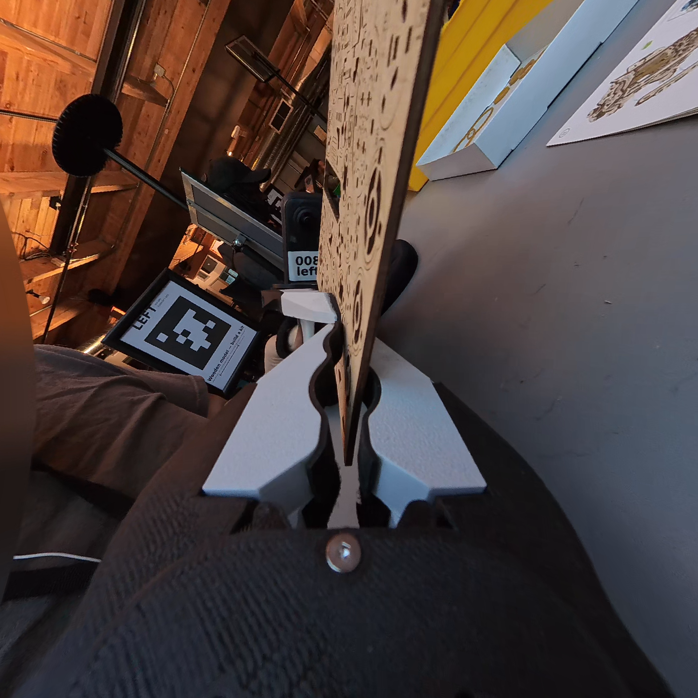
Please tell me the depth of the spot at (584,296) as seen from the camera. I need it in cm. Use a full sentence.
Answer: Relative to the camera, the spot at (584,296) sits at a depth of 12.9cm.
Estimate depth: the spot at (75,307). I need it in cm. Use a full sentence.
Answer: From where the picture was taken, the spot at (75,307) is about 491.3cm away.
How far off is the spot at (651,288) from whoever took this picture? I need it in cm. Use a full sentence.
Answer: Relative to the camera, the spot at (651,288) sits at a depth of 10.8cm.
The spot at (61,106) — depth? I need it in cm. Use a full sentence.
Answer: The estimated depth of the spot at (61,106) from the camera is 298.5cm.
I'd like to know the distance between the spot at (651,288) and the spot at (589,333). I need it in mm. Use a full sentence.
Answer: The spot at (651,288) and the spot at (589,333) sit about 24mm from each other.
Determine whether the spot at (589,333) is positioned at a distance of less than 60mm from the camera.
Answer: no
